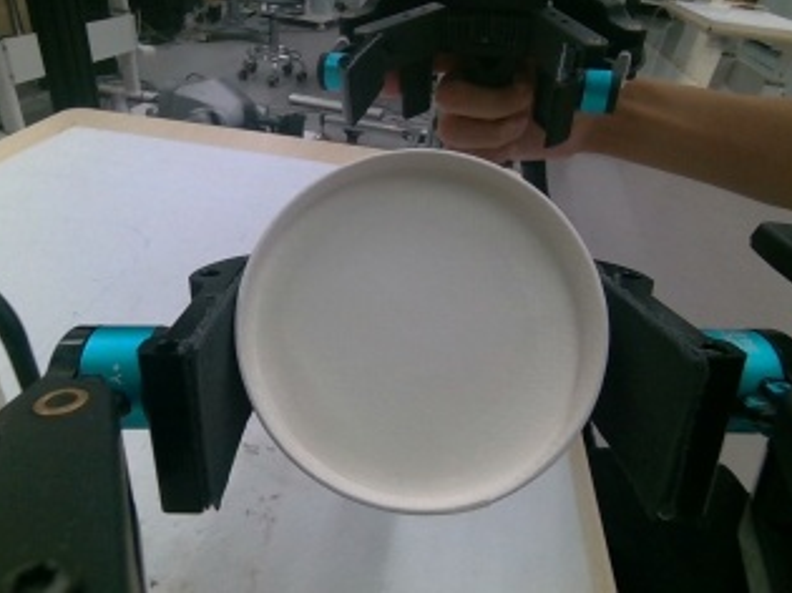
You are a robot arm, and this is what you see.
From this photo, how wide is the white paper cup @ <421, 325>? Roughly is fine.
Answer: ~6 cm.
